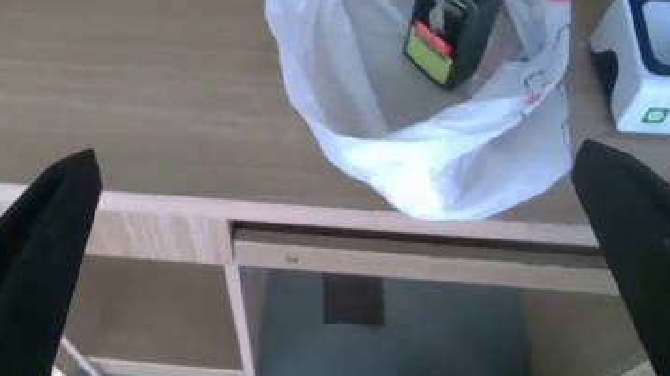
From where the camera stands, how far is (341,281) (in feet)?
3.942

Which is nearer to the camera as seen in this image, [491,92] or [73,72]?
[491,92]

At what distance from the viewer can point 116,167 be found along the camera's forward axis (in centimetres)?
47.0

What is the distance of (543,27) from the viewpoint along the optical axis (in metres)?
0.508

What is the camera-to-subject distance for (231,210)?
0.471m

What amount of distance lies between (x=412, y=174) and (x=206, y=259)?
0.251m

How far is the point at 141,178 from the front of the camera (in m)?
0.466

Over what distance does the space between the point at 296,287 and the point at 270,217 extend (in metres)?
0.749

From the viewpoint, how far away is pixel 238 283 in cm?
66.8

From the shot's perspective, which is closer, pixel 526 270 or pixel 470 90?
pixel 470 90

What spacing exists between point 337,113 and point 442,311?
2.606 ft

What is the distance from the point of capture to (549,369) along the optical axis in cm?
106.7

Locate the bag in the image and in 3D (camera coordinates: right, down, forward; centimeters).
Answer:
(429,126), at (6.3, -4.0, 41.3)

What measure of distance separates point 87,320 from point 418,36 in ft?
2.459

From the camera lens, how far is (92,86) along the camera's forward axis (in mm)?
514

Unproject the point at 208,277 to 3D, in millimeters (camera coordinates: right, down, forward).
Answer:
(-220, 160, 1066)

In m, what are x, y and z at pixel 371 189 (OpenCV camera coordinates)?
(0.029, 0.002, 0.483)

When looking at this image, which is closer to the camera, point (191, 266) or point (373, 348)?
point (191, 266)
